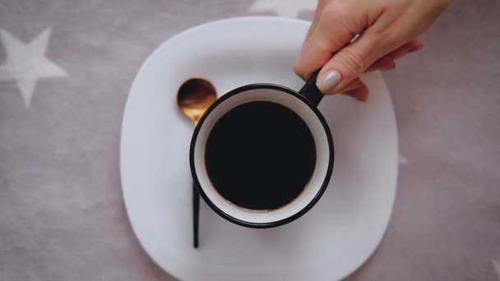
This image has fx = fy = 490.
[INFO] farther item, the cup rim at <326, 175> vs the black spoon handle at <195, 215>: The black spoon handle.
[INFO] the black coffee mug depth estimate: 0.302 meters.
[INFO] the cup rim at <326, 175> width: 0.084 meters.
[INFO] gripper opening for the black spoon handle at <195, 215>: 0.004 meters.
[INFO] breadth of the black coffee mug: 0.085 meters.
